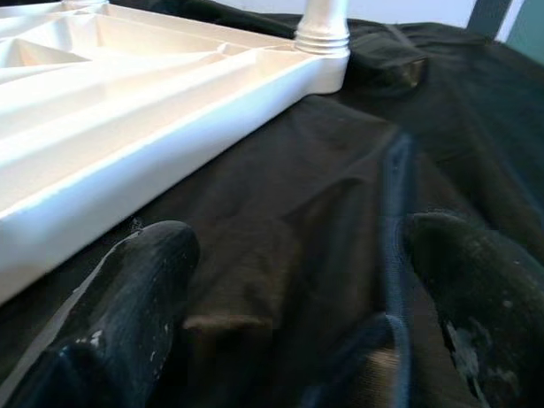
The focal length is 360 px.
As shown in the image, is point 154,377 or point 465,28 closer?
point 154,377

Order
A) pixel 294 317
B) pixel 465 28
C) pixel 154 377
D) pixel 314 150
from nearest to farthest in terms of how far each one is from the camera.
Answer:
pixel 154 377 < pixel 294 317 < pixel 314 150 < pixel 465 28

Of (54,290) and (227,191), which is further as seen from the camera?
(227,191)

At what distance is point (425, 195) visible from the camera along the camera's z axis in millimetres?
169

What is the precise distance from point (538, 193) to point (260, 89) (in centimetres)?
15.5

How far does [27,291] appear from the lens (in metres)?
0.117

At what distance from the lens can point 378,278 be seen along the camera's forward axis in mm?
113

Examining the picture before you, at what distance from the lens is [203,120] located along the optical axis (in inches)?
6.42

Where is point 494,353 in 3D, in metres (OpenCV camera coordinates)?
(0.041, 0.027, 0.065)

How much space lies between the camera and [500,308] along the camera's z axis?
0.064 metres

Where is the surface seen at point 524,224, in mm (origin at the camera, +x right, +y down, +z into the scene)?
(115, 9, 159)

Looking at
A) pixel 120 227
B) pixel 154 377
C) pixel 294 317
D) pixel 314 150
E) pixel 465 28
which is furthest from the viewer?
pixel 465 28

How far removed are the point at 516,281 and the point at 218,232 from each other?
0.331 ft

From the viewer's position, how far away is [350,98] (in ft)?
0.933

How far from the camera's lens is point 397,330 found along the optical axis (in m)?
0.098

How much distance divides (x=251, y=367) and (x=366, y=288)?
4.2cm

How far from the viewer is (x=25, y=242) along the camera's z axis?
0.109 metres

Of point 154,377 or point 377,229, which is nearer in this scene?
point 154,377

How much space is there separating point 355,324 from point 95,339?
69 mm

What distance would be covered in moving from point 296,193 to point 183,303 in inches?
3.08

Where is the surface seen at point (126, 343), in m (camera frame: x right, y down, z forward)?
(-0.024, 0.024, 0.060)

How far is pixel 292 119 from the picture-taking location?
0.799ft

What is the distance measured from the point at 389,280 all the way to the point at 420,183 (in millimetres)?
81
